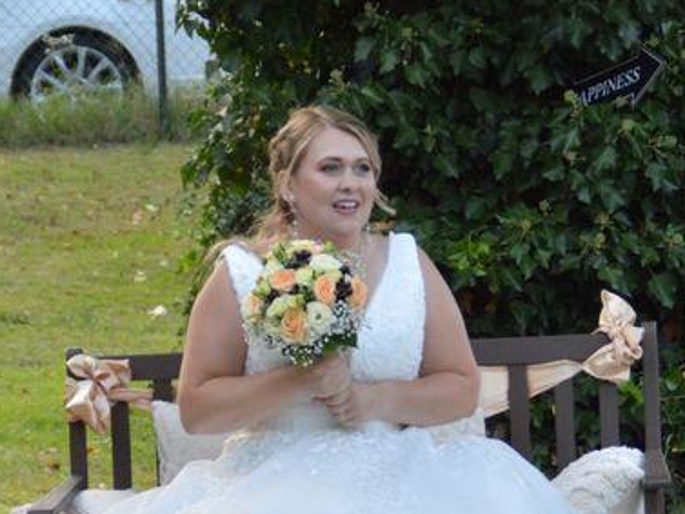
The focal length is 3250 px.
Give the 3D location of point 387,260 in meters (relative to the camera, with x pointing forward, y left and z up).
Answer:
(7.66, -0.11, -0.01)

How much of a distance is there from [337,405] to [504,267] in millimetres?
1652

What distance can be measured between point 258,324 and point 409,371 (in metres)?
0.61

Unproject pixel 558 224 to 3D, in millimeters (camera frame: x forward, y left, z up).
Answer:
(8874, -590, 89)

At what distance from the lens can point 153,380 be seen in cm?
821

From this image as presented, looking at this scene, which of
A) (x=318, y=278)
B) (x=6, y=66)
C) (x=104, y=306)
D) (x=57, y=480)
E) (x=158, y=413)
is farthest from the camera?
(x=6, y=66)

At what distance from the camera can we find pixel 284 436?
23.9 ft

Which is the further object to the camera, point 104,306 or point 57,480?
point 104,306

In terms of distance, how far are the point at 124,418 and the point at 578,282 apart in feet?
4.96

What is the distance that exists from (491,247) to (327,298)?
211 cm

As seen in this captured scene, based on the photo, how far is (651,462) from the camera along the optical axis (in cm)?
770

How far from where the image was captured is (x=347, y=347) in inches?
281

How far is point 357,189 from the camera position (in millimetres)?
7525

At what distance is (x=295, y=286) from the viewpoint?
6.88 m

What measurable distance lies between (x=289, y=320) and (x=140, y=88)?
11.9m

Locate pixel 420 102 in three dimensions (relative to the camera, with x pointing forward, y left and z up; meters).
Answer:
(8.86, -0.21, 0.42)

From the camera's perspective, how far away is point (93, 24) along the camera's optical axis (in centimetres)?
1900

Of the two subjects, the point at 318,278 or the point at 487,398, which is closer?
the point at 318,278

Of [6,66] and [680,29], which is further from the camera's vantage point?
[6,66]

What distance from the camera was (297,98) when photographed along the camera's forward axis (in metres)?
9.04

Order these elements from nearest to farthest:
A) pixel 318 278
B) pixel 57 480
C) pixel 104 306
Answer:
pixel 318 278
pixel 57 480
pixel 104 306

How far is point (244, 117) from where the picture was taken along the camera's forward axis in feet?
30.5

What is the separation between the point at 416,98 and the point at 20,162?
28.8ft
